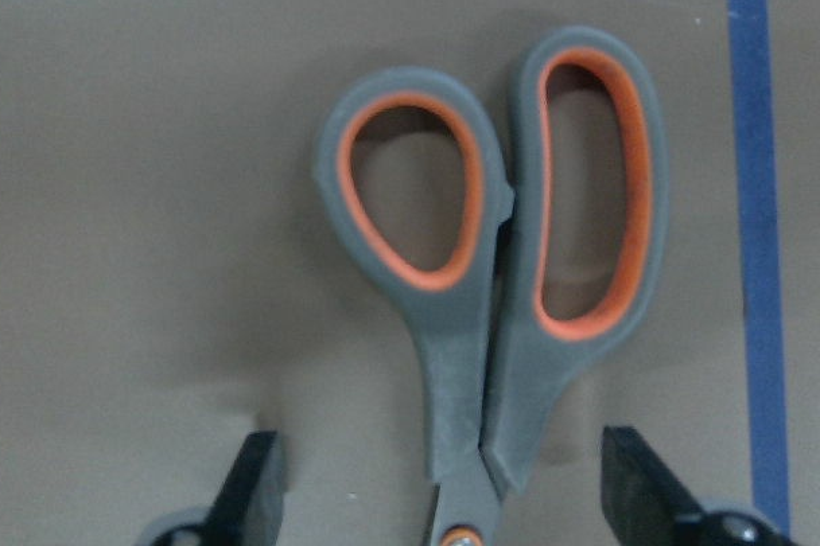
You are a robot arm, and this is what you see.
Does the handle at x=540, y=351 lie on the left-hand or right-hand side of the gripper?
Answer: right
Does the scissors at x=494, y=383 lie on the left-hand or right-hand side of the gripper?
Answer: right
